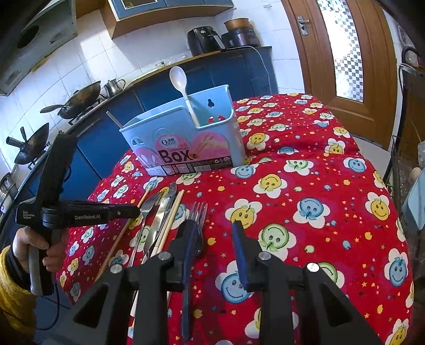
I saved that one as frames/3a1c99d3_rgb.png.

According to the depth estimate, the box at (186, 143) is 8.7 in from the camera.
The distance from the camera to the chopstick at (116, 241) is 7.9 in.
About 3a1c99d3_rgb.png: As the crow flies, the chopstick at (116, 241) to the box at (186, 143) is 7.0 in.
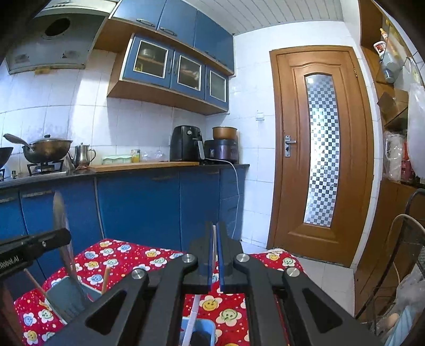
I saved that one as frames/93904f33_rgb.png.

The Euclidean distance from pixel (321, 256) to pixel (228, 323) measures 53.2 in.
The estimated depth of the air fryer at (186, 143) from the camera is 45.3 in.
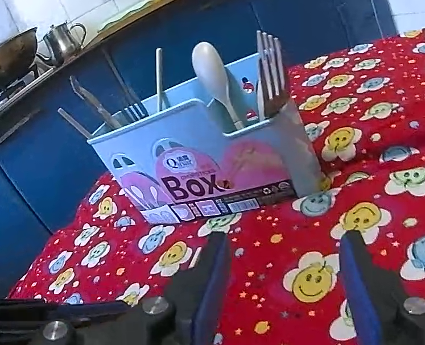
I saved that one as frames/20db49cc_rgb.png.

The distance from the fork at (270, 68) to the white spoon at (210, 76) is 3.5 in.
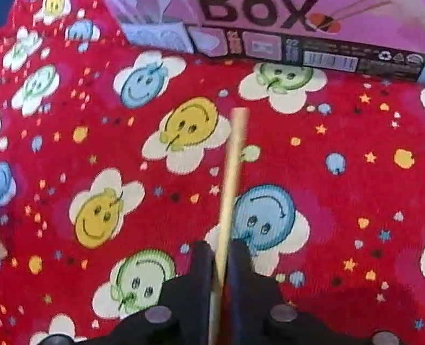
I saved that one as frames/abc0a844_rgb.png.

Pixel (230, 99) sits 6.1 in from the camera.
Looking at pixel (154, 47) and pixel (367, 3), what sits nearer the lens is pixel (367, 3).
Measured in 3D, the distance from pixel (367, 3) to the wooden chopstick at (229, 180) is 3.6 in.
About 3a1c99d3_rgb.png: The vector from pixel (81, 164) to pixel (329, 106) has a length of 70.3 in.
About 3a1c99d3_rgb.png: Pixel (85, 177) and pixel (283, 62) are 66.9 in apart.
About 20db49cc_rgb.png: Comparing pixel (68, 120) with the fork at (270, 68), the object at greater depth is pixel (68, 120).
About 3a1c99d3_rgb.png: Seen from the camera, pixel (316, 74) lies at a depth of 36.0 in.
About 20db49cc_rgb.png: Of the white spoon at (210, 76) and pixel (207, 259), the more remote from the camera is the white spoon at (210, 76).
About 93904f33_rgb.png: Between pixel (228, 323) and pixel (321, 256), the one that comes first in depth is pixel (228, 323).
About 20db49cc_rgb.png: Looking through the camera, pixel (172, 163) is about 11.4 in away.
